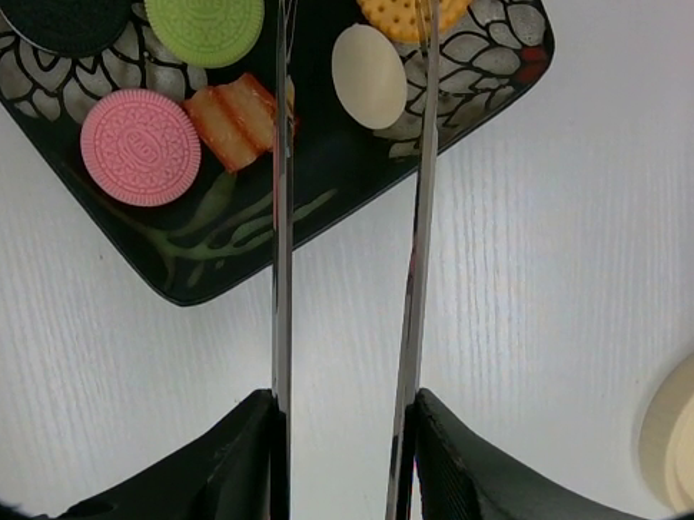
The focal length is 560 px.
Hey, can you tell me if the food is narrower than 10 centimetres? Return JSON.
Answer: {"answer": true}
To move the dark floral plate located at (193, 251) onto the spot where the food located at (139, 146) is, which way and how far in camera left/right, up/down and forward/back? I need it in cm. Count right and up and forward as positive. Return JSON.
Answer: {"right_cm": -1.8, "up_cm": 3.8, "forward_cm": -1.4}
